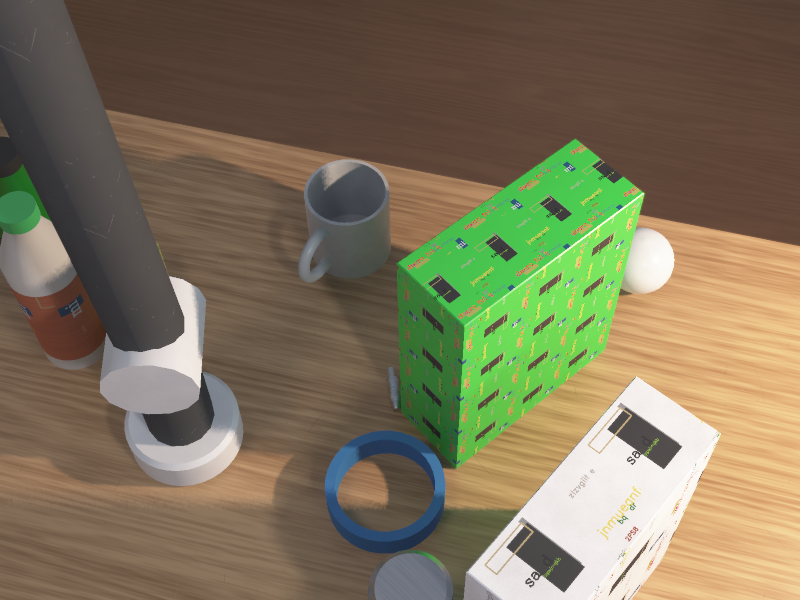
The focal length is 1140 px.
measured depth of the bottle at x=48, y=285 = 85.9 cm
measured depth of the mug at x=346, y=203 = 102.6 cm
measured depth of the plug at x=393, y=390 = 93.0 cm
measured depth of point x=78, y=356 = 94.3 cm
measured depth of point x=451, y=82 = 210.7 cm
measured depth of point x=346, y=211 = 103.6 cm
